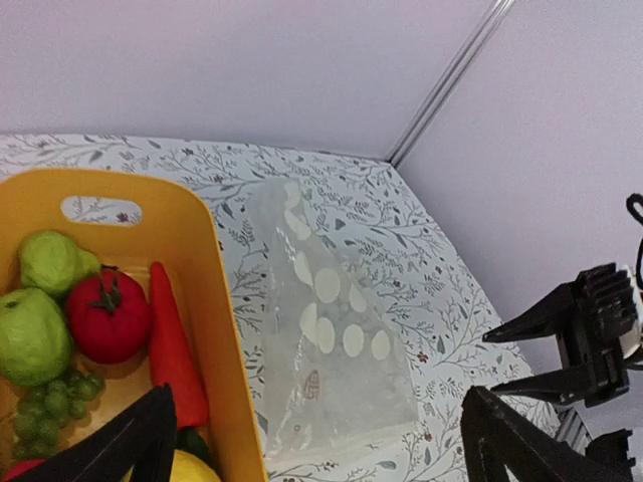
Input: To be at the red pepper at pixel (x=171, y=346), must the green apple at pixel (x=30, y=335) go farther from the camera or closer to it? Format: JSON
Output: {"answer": "farther"}
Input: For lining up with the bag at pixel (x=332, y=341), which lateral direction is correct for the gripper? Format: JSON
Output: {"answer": "right"}
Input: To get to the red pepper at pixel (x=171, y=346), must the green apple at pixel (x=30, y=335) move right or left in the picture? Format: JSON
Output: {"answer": "right"}
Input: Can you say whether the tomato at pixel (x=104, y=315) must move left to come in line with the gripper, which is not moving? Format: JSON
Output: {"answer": false}
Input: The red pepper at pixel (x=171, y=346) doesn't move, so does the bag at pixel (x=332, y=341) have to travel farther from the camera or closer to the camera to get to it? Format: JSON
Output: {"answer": "closer"}
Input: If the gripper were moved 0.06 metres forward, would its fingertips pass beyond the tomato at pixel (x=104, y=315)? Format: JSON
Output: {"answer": false}
